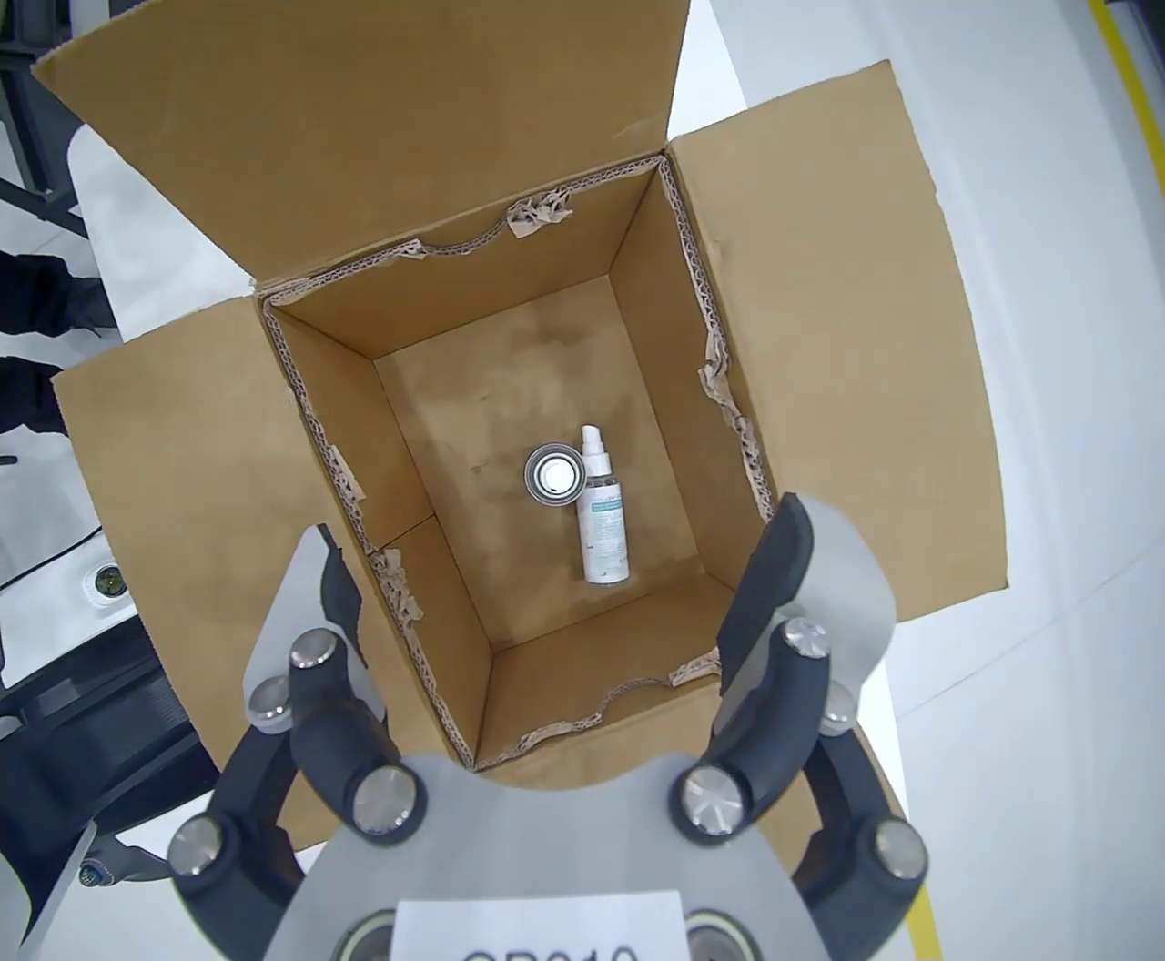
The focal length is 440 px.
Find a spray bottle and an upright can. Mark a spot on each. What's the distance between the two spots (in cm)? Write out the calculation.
Spray bottle: at (604, 524), depth ≈ 36.3 cm
Upright can: at (552, 475), depth ≈ 36.0 cm
Difference across the image ≈ 5.8 cm
Depth difference = 36.3 - 36.0 = 0.3 cm
Distance = sqrt(difference across the image^2 + depth difference^2) = sqrt(5.8^2 + 0.3^2) = 5.8 cm
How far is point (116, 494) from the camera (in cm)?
21.7
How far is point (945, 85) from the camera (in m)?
1.019
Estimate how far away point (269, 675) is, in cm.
8.1
